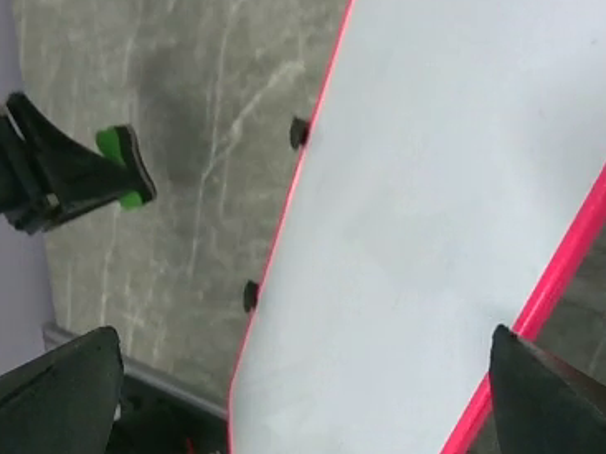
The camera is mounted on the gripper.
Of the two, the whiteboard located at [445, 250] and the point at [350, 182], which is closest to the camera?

I'd say the whiteboard located at [445, 250].

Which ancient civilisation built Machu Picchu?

Machu Picchu was built by the Inca in the 15th century.

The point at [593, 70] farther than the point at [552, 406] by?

7.0 cm.

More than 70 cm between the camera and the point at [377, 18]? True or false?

false

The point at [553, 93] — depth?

The point at [553, 93] sits about 18.8 cm away.

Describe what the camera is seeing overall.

A large white panel with pinkish-red edges runs diagonally across the view, over a grey, streaky surface. On the left there's a black object with a green part, and two small dark knobs sit along the panel's left edge. Dark gripper fingers show at the bottom corners.

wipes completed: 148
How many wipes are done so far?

148 wipes have been completed so far.

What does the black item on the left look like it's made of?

It looks like it's made of plastic, though that's only from its appearance.

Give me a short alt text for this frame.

Wrist view of a red-edged white panel

